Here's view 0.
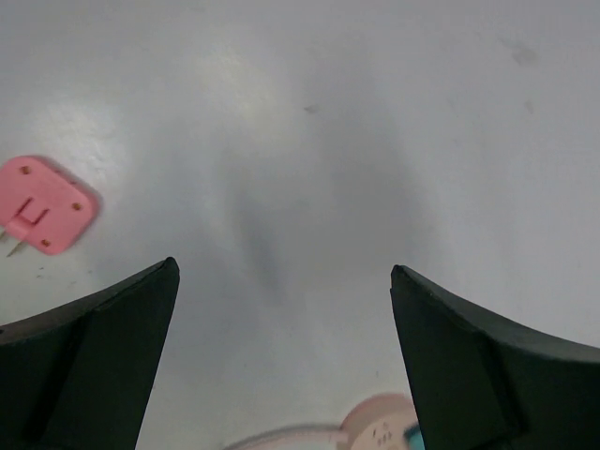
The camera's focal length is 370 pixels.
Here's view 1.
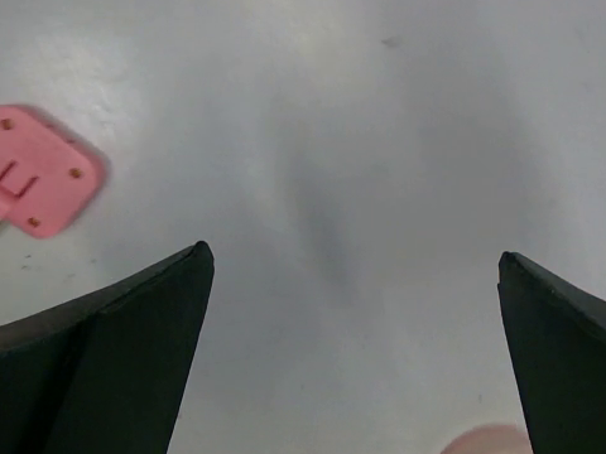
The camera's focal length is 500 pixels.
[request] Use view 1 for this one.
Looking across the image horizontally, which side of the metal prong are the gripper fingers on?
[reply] right
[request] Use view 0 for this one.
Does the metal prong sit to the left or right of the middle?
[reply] left
